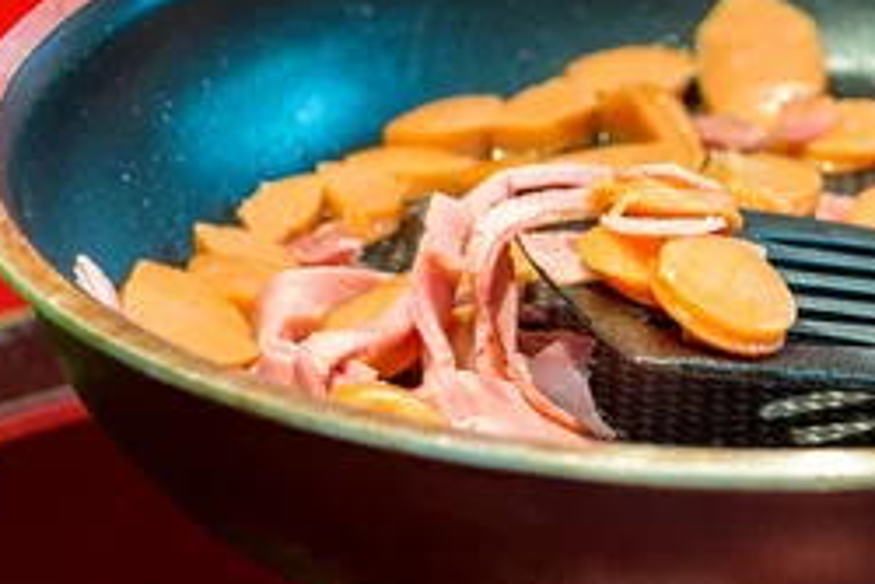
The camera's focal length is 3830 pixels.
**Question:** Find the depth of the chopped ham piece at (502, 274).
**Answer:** 61.5 cm.

